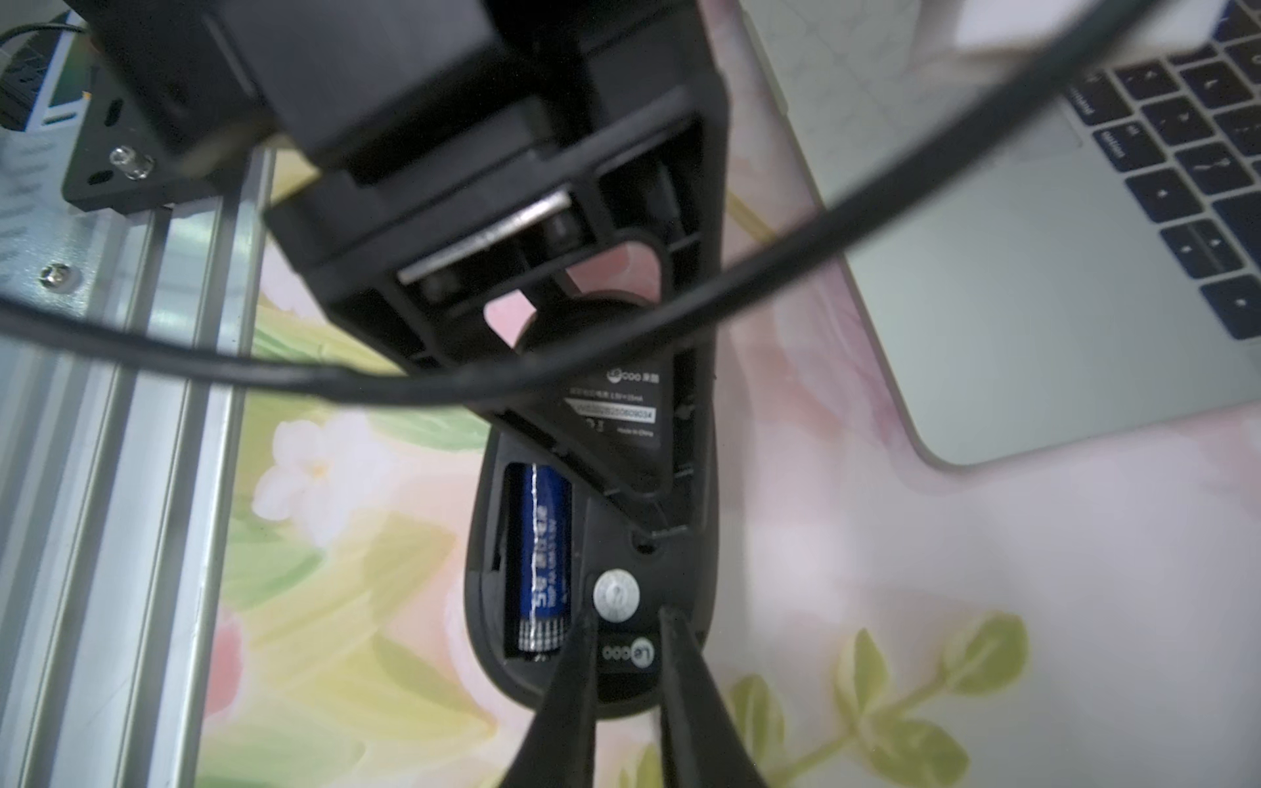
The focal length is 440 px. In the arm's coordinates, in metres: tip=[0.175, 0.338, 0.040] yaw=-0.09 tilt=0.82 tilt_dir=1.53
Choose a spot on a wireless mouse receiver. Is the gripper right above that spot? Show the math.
Wireless mouse receiver: at (626, 655)
Going straight down, the gripper lands at: (627, 634)
Gap right in the image ≈ -0.001 m
Gap up in the image ≈ -0.004 m
Image right, in the arm's axes = (cos(yaw), sin(yaw)) = (cos(-0.09), sin(-0.09)) = (0.996, -0.090)
Image up, in the arm's axes = (-sin(yaw), cos(yaw)) = (0.090, 0.996)
Move = gap right · image right + gap up · image up = -0.001 · (0.996, -0.090) + (-0.004) · (0.090, 0.996) = (-0.001, -0.004) m
New position = tip + move = (0.175, 0.338) + (-0.001, -0.004) = (0.174, 0.334) m
Distance to move = √((-0.001)² + (-0.004)²) = 0.004 m
Lined up (within 0.02 m)? 0.004 < 0.02, so yes
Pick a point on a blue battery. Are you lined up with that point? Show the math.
Blue battery: at (542, 545)
Going straight down, the gripper lands at: (627, 634)
Gap right in the image ≈ -0.021 m
Gap up in the image ≈ 0.017 m
Image right, in the arm's axes = (cos(yaw), sin(yaw)) = (cos(-0.09), sin(-0.09)) = (0.996, -0.090)
Image up, in the arm's axes = (-sin(yaw), cos(yaw)) = (0.090, 0.996)
Move = gap right · image right + gap up · image up = -0.021 · (0.996, -0.090) + 0.017 · (0.090, 0.996) = (-0.019, 0.019) m
New position = tip + move = (0.175, 0.338) + (-0.019, 0.019) = (0.156, 0.357) m
Distance to move = √((-0.019)² + 0.019²) = 0.027 m
Lined up (within 0.02 m)? 0.027 ≥ 0.02, so no
